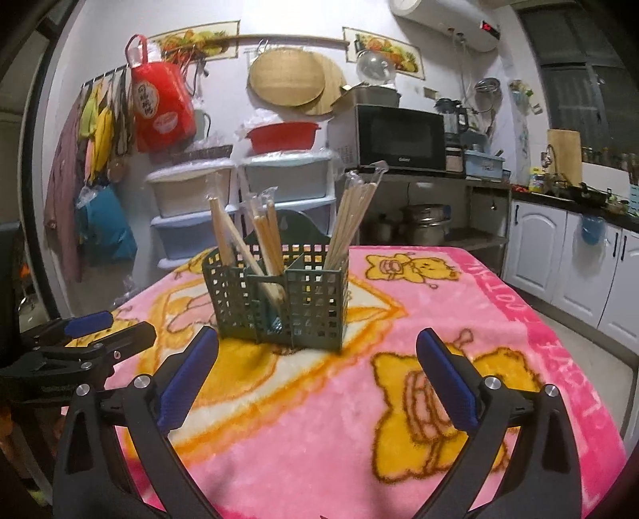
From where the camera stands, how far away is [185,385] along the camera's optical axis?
2.88 inches

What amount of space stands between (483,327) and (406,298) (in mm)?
145

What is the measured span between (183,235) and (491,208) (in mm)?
1798

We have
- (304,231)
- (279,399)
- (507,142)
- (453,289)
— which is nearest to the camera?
(279,399)

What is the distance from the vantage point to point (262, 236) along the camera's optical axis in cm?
22.4

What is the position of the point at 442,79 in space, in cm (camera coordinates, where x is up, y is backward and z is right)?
(129.3, -119.1, 88.6)

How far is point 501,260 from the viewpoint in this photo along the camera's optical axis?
1307 mm

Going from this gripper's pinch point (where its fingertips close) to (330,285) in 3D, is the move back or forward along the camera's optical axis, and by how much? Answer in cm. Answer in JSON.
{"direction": "forward", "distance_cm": 12.4}

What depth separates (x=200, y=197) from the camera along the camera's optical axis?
772mm

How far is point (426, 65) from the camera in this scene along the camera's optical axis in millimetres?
1135

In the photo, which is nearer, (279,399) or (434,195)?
(279,399)

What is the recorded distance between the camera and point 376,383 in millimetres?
225

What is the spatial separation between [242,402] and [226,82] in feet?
4.201

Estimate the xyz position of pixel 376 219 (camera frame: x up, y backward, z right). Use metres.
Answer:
(0.224, -1.232, 0.305)

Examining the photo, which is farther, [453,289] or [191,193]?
[191,193]

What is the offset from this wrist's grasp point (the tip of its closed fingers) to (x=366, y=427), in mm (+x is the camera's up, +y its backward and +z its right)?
(-107, -45, 41)

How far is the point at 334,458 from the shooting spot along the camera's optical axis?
0.485 ft

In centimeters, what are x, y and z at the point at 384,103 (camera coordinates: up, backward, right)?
(65.0, -81.9, 27.5)

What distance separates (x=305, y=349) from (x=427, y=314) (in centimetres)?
18.7

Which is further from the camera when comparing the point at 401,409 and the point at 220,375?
the point at 220,375

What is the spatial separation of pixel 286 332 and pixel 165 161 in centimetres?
105.2

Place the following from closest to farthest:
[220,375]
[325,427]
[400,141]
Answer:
[325,427], [220,375], [400,141]

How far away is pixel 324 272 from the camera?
0.820ft

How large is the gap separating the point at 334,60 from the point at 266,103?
48.1cm

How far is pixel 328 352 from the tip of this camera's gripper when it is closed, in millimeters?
168

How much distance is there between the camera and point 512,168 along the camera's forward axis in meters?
1.305

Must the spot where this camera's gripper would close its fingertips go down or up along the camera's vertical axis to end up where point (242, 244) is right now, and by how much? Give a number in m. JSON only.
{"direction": "up", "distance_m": 0.058}
